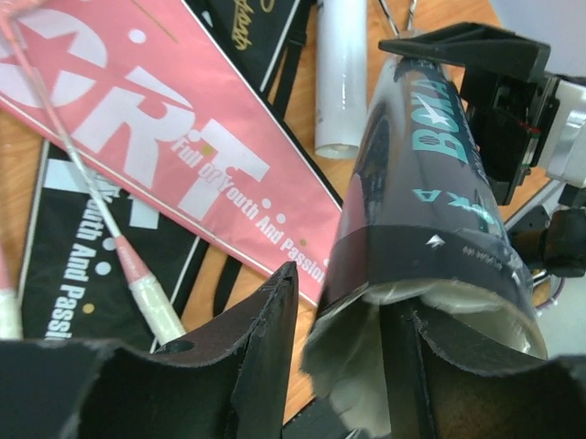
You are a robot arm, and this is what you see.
Question: To push the white tube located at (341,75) away from the pink racket, which side of the white tube does my hand go on, right or left, from the camera's view?
Answer: left

Question: Seen from the wrist camera, should the robot steer its gripper left or right to approach the pink racket?
Answer: left

Question: Measuring distance in pixels from the image's bottom edge, which of the pink racket or the white tube is farther?
Answer: the white tube

Question: In a NumPy image array indexed as img[row, col] with row 0 at the top, is the row index of the pink racket smaller than that of the white tube?
Answer: no

